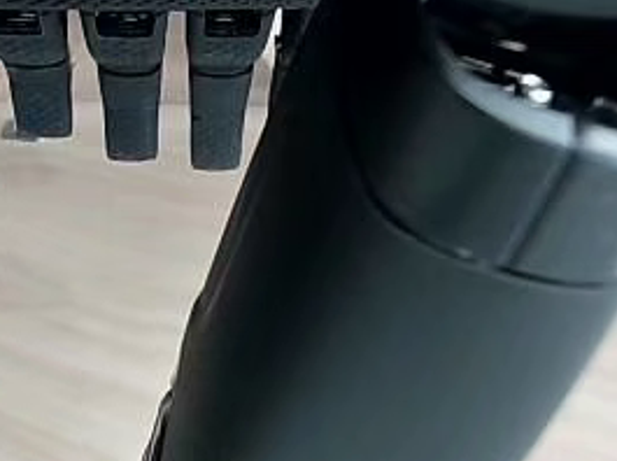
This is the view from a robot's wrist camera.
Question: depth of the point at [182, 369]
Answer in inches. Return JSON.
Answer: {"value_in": 3.1}

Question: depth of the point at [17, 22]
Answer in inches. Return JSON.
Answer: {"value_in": 5.3}

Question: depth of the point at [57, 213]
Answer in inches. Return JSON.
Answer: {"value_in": 22.8}

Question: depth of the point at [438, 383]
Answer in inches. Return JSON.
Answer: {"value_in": 2.6}

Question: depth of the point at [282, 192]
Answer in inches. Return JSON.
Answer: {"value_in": 2.4}

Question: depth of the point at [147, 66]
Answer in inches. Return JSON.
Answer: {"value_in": 6.6}

